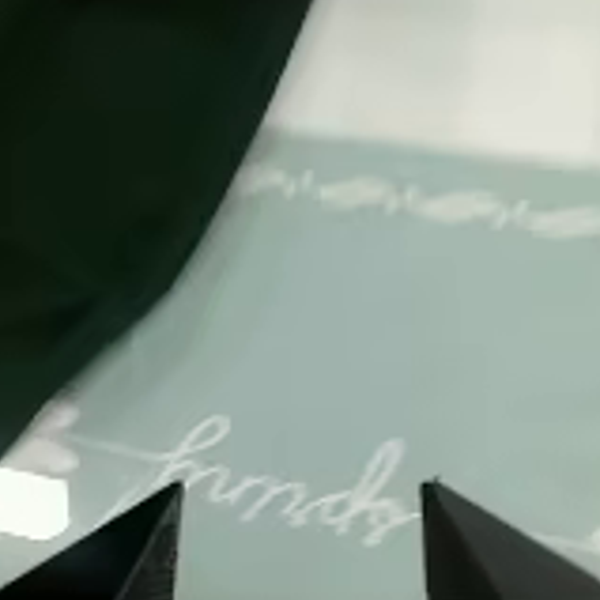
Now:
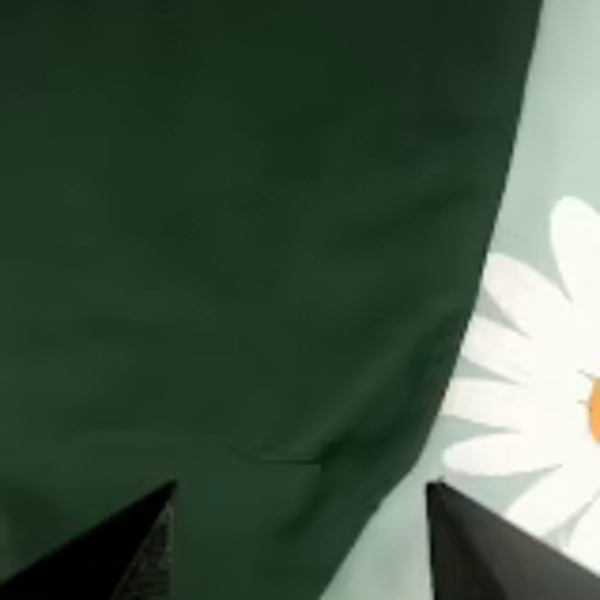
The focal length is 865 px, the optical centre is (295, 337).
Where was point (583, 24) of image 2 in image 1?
out of view
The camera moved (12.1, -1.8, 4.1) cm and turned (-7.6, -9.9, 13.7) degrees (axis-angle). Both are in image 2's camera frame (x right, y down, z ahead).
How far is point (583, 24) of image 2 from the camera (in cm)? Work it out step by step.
In image 1: out of view, so can't triangulate
Estimated depth ≈ 19.6 cm
